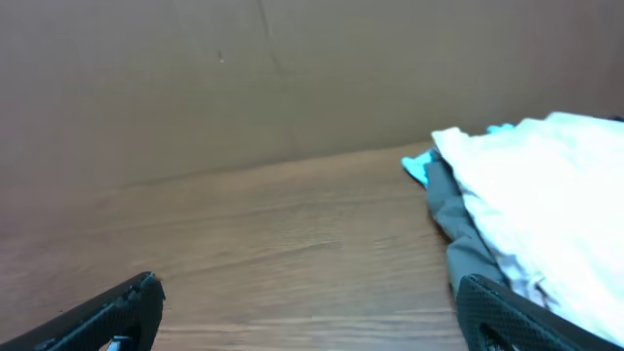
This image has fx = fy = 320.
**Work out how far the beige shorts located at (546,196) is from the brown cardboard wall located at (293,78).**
447 mm.

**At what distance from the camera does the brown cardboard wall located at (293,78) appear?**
613 mm.

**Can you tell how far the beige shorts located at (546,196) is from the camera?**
365 mm.

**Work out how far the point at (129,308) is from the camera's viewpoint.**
78 mm.

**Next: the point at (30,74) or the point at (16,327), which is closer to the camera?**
The point at (16,327).

